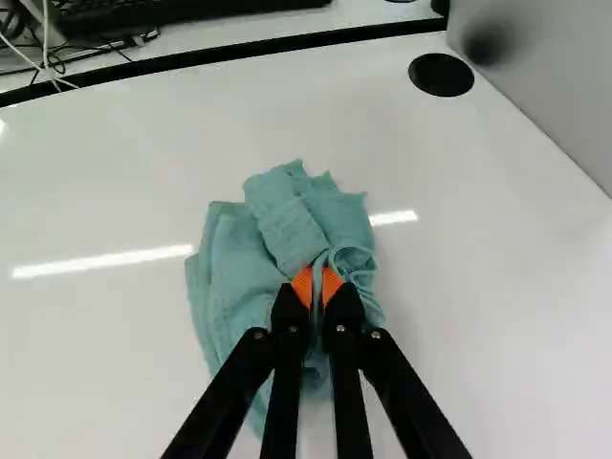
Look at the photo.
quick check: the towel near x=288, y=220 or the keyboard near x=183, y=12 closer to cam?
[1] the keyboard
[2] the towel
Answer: 2
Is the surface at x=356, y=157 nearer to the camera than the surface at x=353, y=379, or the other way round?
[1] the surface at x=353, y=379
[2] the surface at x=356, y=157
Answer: 1
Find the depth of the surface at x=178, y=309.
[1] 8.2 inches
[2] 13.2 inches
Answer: 1
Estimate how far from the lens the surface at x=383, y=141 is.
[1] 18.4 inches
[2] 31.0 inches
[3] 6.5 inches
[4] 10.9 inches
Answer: 4
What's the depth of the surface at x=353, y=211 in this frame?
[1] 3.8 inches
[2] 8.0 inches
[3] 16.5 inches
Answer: 2
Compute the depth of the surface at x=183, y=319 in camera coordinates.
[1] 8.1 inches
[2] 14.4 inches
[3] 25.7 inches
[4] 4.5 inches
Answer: 1
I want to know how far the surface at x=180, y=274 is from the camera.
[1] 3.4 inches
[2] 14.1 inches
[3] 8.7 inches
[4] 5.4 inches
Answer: 3
